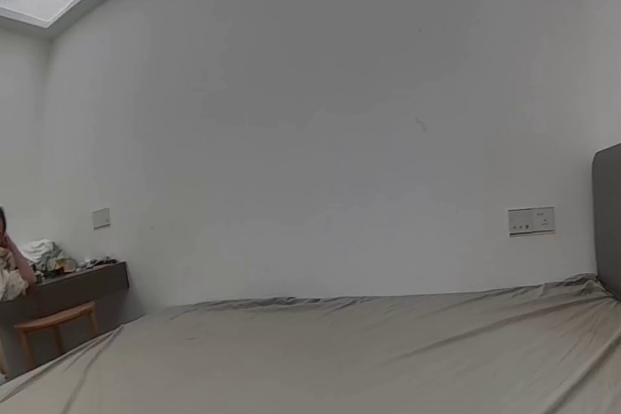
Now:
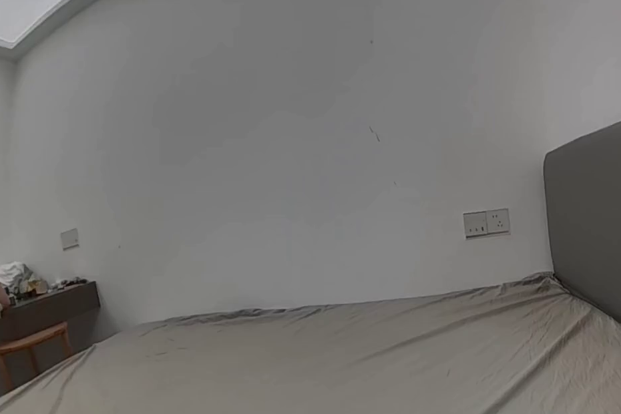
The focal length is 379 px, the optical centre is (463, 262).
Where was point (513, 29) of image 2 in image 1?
[563, 24]
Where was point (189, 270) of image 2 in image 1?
[223, 255]
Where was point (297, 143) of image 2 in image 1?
[339, 131]
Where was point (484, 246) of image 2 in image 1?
[527, 244]
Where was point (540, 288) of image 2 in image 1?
[583, 290]
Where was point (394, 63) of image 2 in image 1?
[442, 54]
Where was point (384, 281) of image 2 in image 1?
[423, 275]
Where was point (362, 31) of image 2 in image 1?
[409, 20]
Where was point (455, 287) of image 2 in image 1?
[495, 285]
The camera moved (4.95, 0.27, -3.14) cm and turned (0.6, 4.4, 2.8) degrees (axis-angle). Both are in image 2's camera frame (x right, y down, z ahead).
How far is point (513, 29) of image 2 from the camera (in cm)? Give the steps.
In image 1: (563, 24)
Lens distortion: too large to triangulate
Depth by eye ≈ 137.6 cm
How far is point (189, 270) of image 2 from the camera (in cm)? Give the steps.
In image 1: (223, 255)
Lens distortion: too large to triangulate
Depth by eye ≈ 140.6 cm
